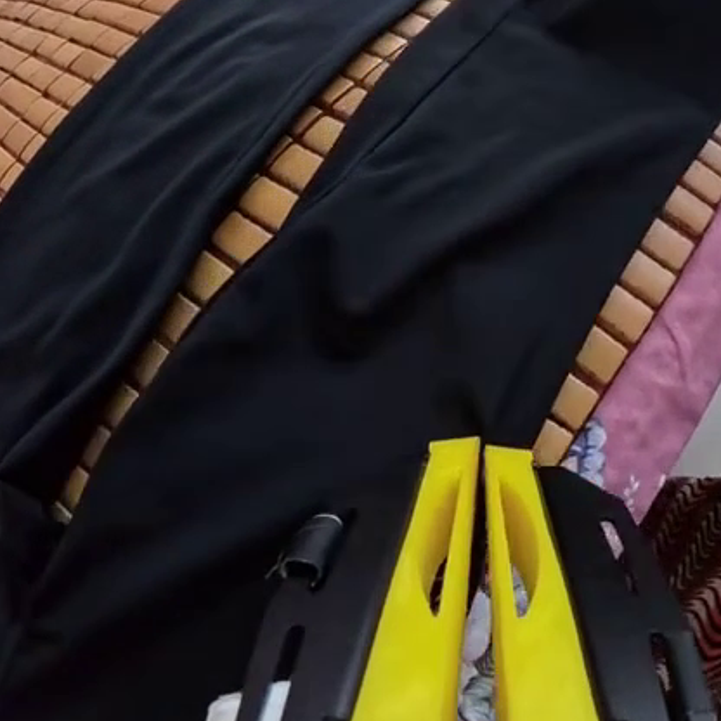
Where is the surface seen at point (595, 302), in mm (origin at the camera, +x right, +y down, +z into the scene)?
(106, -30, 208)

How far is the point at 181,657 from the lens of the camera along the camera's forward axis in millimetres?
198

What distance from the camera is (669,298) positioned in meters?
0.20

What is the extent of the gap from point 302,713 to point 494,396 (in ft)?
0.53

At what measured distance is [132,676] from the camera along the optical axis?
199mm

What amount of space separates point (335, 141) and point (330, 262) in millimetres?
73

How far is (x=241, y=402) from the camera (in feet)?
0.73

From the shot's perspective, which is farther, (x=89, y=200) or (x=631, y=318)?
(x=89, y=200)

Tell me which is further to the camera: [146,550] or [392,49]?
[392,49]

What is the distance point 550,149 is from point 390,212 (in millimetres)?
87

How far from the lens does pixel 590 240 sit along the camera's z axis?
0.708 ft

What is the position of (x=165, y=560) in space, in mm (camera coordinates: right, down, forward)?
(-92, 84, 203)

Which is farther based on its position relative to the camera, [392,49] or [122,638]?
[392,49]

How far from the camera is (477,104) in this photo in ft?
0.79

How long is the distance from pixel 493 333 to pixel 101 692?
10.38 inches

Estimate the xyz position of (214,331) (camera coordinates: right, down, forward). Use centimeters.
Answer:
(-6.7, -1.4, 22.5)

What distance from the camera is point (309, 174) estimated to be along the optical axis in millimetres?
249

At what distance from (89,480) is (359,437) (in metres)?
0.14

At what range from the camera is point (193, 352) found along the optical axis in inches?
8.83

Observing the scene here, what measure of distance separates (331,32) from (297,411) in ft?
0.77

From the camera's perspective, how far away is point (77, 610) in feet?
0.67
